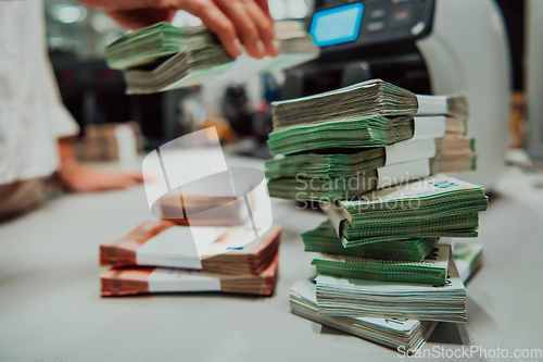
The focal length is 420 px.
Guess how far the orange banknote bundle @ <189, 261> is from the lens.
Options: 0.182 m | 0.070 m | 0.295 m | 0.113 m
0.295 m
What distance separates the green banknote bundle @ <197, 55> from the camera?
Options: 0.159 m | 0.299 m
0.299 m
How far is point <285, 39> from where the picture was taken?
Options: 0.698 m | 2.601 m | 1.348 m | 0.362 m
0.362 m
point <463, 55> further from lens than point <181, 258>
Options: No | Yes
Yes
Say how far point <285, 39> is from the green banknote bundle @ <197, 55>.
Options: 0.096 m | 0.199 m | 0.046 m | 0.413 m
0.096 m
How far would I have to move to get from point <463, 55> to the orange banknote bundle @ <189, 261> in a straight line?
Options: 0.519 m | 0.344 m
0.344 m
